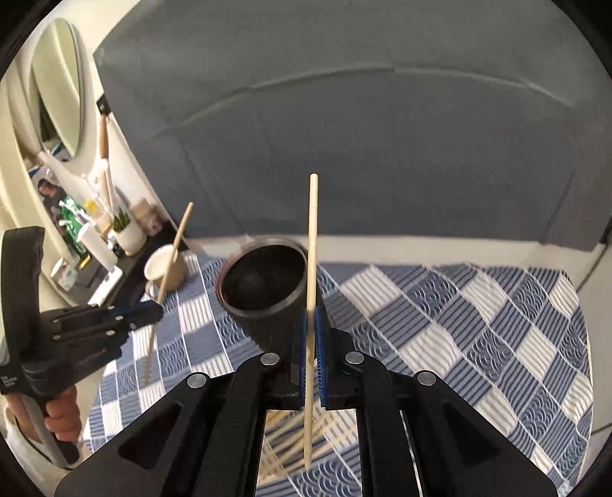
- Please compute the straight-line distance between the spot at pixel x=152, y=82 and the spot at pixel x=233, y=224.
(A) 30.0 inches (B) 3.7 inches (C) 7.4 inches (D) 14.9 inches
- D
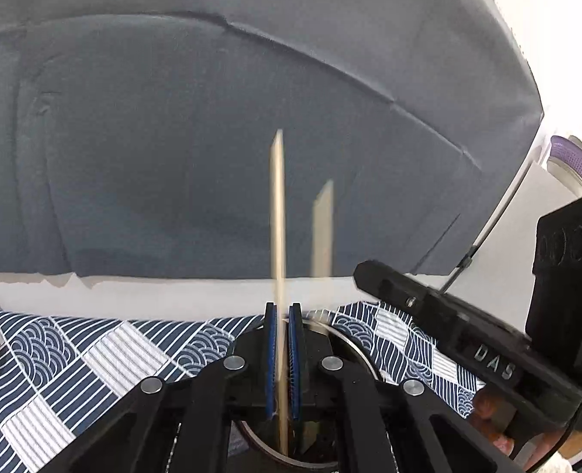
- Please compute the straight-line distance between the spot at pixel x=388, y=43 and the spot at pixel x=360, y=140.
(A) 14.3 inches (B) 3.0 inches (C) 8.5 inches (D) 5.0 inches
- D
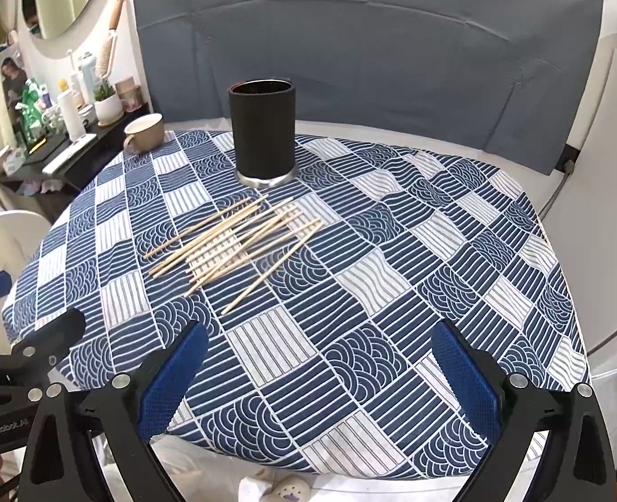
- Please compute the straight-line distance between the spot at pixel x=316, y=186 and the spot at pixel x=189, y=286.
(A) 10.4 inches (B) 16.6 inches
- A
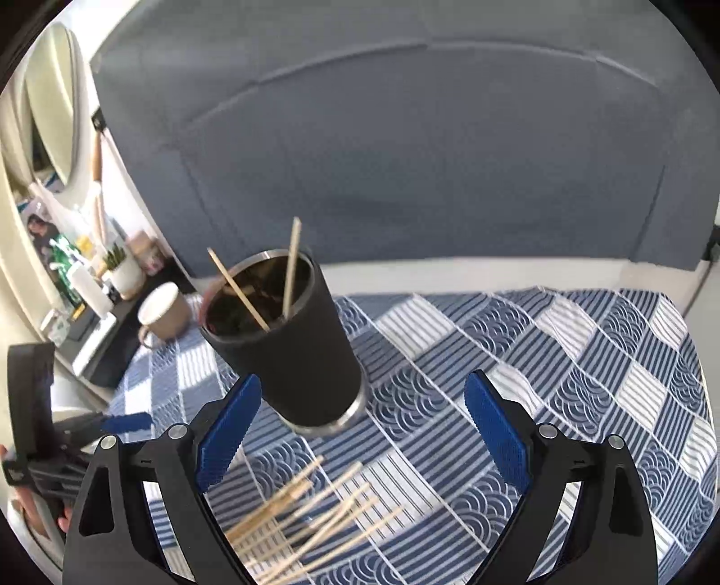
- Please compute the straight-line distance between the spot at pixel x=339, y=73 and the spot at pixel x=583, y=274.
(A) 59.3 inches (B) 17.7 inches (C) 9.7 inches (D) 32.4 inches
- B
